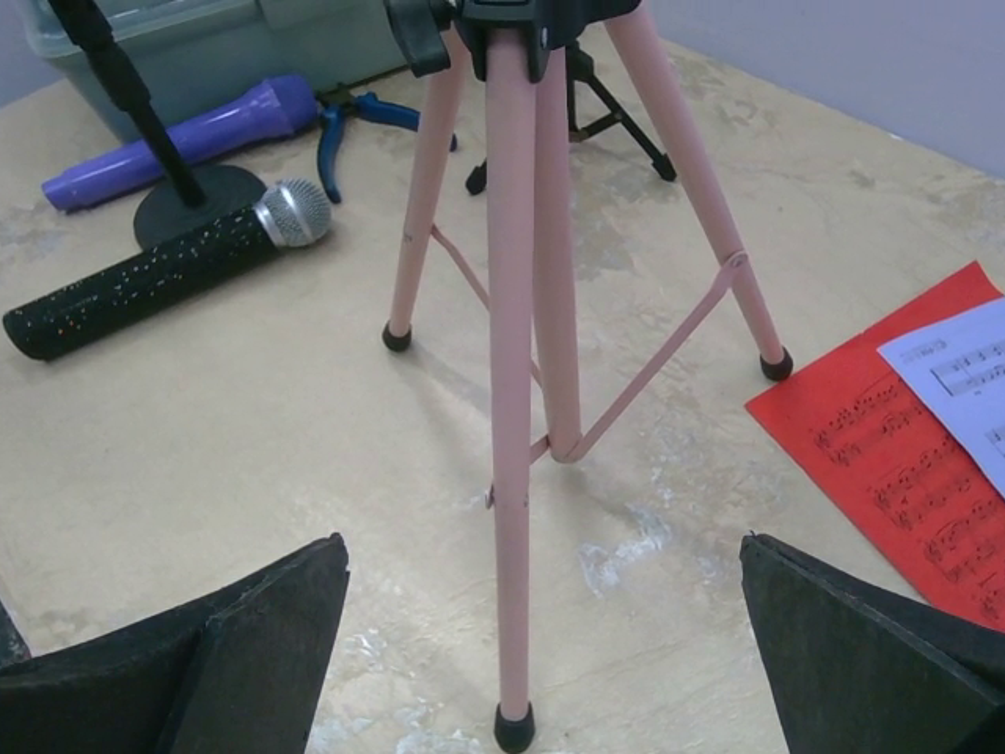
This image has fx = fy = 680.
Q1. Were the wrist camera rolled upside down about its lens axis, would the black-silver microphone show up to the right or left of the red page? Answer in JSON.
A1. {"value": "right"}

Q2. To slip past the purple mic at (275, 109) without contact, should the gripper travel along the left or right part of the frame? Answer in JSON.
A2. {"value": "right"}

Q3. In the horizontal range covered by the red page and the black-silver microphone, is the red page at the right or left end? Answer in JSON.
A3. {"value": "right"}

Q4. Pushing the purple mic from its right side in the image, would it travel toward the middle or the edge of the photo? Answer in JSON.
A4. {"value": "the edge"}

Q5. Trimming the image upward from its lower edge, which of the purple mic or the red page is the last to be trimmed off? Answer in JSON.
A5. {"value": "the purple mic"}

